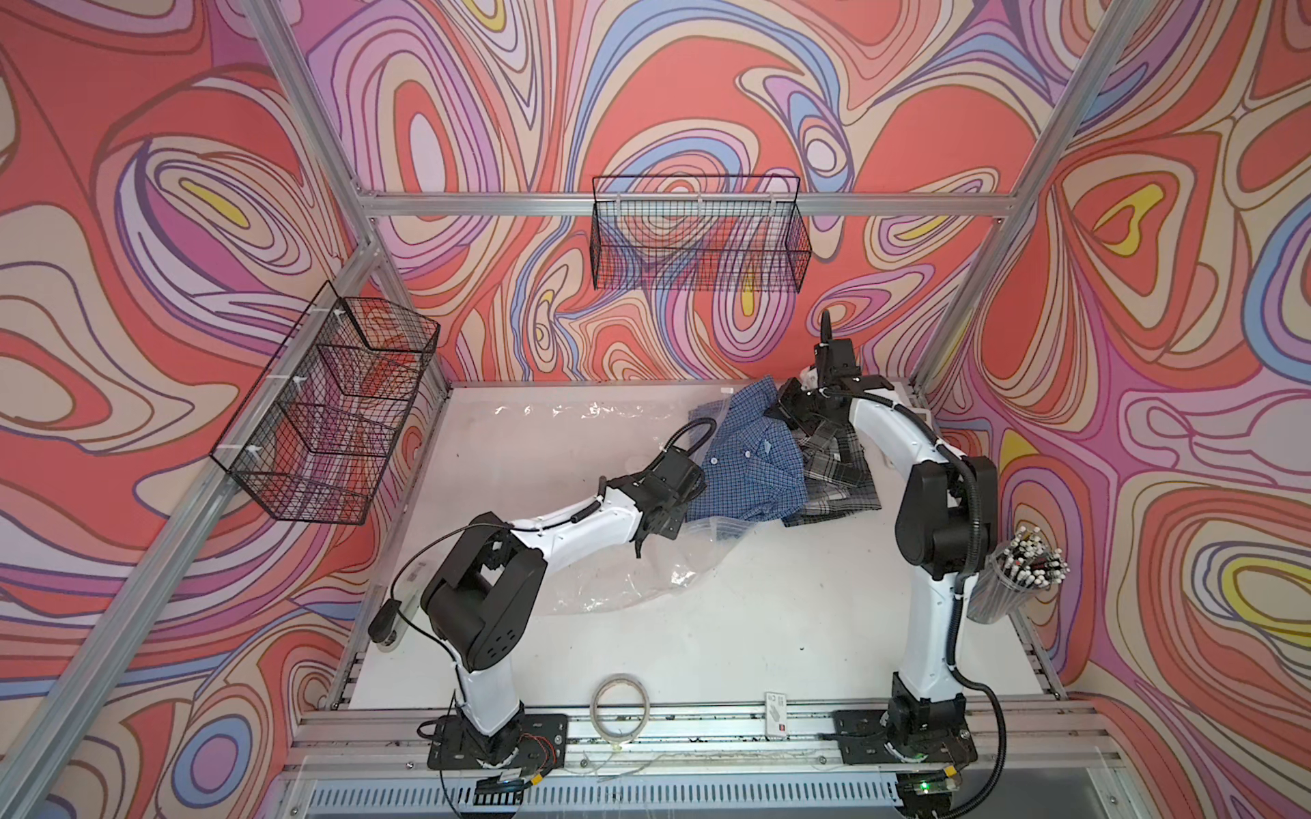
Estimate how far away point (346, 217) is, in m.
0.898
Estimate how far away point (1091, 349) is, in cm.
76.4
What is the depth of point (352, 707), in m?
0.789
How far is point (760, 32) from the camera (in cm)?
74.9
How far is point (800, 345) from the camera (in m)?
1.183
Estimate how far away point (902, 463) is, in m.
0.636
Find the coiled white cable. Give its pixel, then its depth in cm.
(615, 738), 74.2 cm
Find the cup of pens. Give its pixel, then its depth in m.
(1029, 562), 0.759 m
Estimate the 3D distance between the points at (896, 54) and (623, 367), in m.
0.775
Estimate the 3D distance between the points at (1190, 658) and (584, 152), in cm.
113.6
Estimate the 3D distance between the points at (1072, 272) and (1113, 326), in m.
0.128
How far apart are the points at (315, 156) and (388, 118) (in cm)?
13.6
